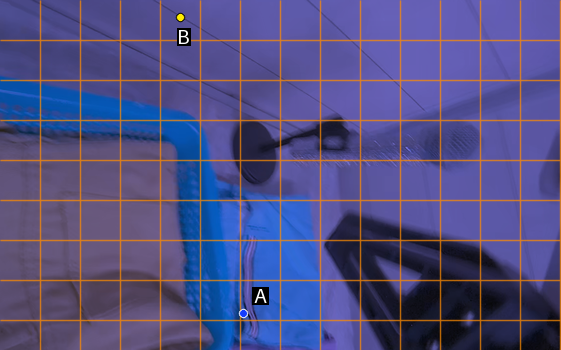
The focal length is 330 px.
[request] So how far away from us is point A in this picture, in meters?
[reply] Point A has a depth from the camera of 0.460 m.
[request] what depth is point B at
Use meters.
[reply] Point B has a depth from the camera of 0.438 m.
